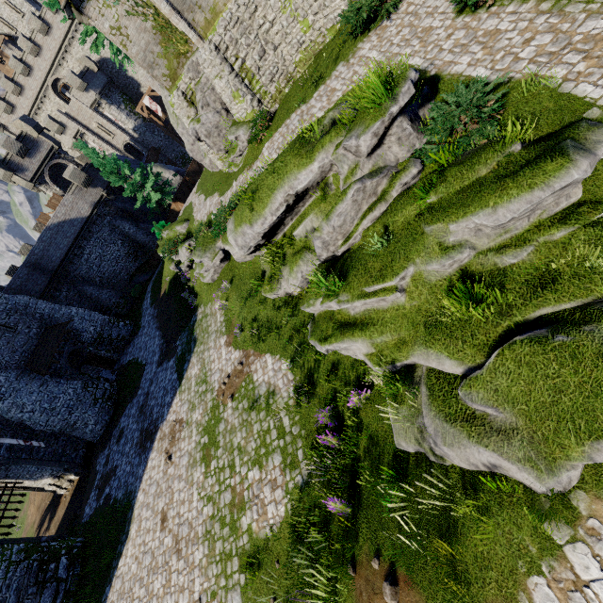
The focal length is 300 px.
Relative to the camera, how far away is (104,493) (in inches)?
762

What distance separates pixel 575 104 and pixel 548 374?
5.45 m

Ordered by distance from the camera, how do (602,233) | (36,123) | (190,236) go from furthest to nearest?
1. (36,123)
2. (190,236)
3. (602,233)

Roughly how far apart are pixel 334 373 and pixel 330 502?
3.69 meters

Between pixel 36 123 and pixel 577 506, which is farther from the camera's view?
pixel 36 123

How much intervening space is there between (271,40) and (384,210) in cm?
1454

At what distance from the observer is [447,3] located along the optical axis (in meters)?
9.66

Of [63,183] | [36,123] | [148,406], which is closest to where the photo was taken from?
[148,406]

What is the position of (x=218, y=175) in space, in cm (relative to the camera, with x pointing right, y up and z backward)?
(-632, 954, -2286)

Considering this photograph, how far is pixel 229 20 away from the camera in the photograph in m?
15.2

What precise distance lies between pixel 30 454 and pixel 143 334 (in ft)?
37.5

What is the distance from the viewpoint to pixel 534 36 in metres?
7.04

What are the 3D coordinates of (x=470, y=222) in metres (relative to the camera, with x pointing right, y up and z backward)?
(3.14, 1.46, -5.59)

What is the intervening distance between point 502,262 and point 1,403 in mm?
30198

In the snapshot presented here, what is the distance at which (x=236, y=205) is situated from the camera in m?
15.3

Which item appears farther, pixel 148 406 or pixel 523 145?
pixel 148 406

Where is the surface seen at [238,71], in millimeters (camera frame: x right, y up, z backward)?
(-3396, 12488, -16344)

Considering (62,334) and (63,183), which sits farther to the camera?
(63,183)

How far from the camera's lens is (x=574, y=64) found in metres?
6.16

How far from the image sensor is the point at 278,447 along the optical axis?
10.3 meters

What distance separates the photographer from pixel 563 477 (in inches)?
154

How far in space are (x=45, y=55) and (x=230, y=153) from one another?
145 feet

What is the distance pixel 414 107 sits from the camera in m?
7.94
